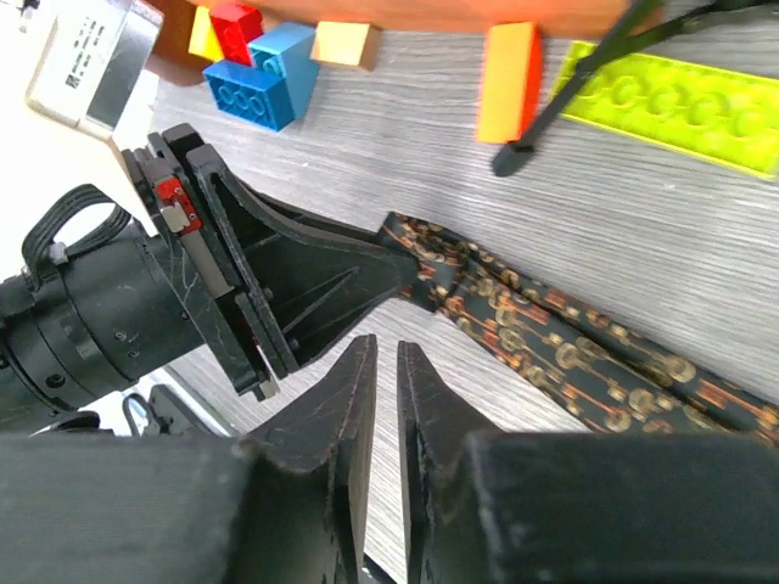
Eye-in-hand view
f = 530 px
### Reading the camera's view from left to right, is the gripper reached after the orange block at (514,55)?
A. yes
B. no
B

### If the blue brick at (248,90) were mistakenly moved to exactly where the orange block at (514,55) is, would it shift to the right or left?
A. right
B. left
A

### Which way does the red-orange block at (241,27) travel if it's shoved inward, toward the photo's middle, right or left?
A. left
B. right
B

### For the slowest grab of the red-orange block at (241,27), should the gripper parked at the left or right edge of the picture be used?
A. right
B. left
A

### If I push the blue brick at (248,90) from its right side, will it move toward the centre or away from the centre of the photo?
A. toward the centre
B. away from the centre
B

